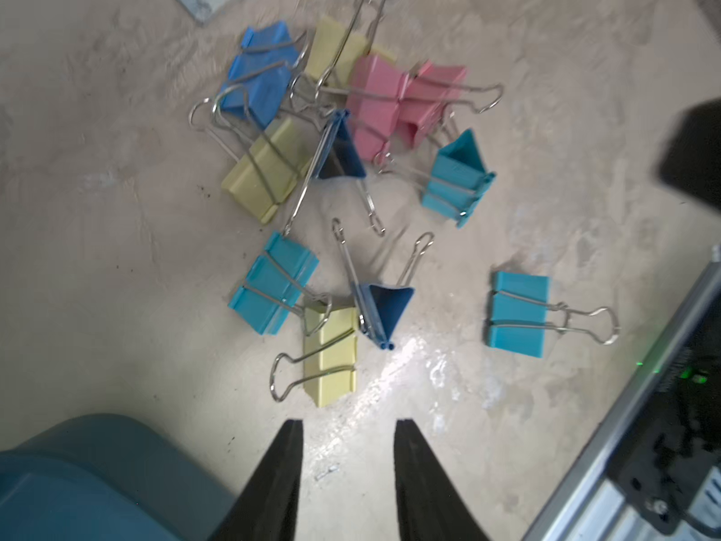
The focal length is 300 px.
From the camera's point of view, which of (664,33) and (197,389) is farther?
(664,33)

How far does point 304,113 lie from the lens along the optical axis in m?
0.182

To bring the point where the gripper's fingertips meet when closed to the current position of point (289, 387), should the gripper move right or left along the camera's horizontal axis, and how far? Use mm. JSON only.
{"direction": "left", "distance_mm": 40}

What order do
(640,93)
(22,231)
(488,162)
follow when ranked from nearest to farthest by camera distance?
(22,231) → (488,162) → (640,93)

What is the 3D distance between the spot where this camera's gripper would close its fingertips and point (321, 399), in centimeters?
8.2

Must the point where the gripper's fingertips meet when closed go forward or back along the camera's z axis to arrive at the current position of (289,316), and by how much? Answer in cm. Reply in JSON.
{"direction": "forward", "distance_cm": 8.4}

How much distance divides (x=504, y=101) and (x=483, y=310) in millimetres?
140

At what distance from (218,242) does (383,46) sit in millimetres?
156

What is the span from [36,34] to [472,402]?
323 mm

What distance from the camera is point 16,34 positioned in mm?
146

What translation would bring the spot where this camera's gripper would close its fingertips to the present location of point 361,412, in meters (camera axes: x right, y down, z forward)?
(0.003, 0.035, 0.096)

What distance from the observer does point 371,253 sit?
0.193 metres

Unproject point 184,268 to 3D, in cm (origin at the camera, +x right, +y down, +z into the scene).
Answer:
(-9.9, -0.1, 16.7)

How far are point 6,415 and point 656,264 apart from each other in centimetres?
43.8

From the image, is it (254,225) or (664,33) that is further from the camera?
(664,33)

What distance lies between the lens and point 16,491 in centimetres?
14.6

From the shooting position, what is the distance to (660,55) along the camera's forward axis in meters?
0.253

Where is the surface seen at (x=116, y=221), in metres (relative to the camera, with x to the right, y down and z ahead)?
(-0.132, -0.025, 0.158)

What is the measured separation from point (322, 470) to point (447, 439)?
0.277 ft

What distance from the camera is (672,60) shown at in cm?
25.6

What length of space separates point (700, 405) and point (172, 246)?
0.381 meters

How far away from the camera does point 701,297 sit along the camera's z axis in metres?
0.259

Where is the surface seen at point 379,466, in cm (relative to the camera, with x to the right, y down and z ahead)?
(1.1, 11.7, 19.6)

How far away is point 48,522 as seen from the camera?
15.1 centimetres

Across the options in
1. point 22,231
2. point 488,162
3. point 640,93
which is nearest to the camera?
point 22,231

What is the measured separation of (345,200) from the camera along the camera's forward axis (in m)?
0.188

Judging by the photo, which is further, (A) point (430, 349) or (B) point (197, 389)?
(A) point (430, 349)
